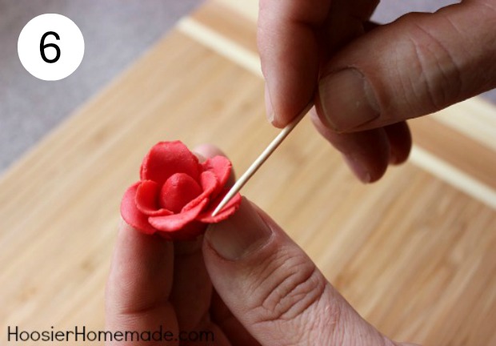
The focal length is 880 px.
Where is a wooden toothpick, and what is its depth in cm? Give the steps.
Position in the image: (262, 158)
Opposite edges: (212, 215), (312, 101)
Size in the image = √((312 − 212)² + (215 − 101)²) = 152 px
True size ≈ 4.0 cm
Distance = focal length × true size ÷ size in the image = 880 × 4.0 ÷ 152 = 23.2 cm
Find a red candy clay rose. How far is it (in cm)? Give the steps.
Position in the image: (177, 192)
Opposite edges: (121, 210), (228, 178)
Size in the image = √((228 − 121)² + (210 − 178)²) = 112 px
True size ≈ 2.9 cm
Distance = focal length × true size ÷ size in the image = 880 × 2.9 ÷ 112 = 22.8 cm
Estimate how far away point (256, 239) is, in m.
0.239
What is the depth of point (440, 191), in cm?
33.2
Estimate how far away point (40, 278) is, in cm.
31.1
